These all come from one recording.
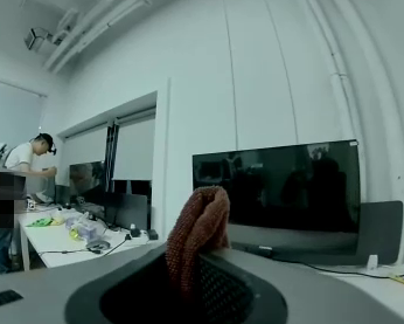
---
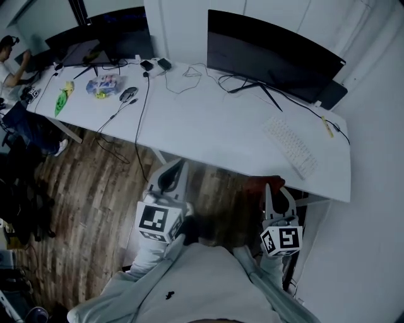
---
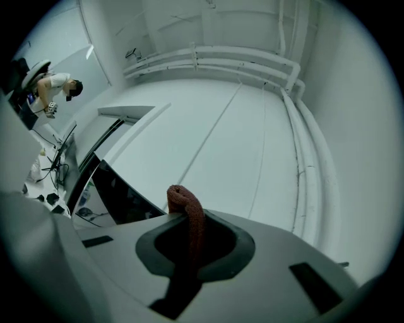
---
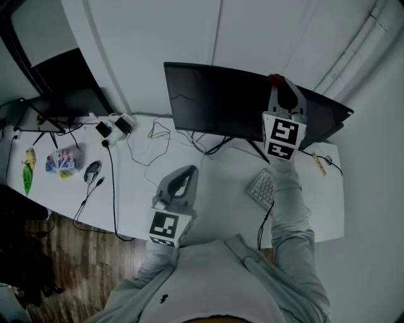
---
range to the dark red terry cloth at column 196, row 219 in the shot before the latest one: 8.6cm
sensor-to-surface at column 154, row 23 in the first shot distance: 142.0cm
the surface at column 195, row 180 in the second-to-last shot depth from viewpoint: 39.0cm
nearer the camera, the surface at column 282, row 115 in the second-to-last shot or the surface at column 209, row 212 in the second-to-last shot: the surface at column 209, row 212 in the second-to-last shot
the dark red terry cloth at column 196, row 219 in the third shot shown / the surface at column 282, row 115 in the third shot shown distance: 98.5cm
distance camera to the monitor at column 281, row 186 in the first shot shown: 57.7cm
